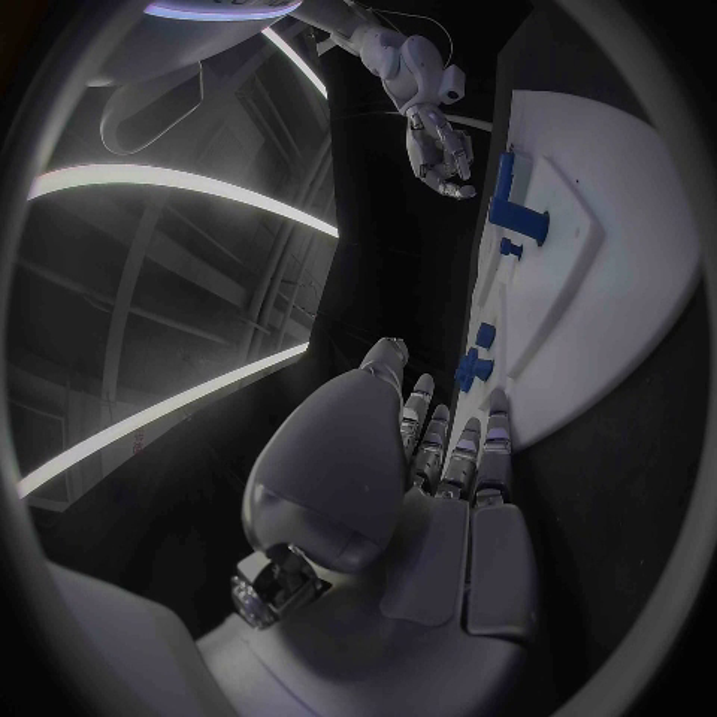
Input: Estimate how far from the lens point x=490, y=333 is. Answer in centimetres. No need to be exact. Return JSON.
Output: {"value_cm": 16}
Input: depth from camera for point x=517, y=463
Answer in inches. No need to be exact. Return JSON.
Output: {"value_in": 3}
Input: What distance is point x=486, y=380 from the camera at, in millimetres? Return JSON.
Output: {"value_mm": 151}
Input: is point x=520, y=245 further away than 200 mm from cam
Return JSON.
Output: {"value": false}
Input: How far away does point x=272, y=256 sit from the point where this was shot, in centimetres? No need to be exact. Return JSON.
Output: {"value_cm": 214}
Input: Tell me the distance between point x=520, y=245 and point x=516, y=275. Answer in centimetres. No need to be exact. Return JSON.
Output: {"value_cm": 2}
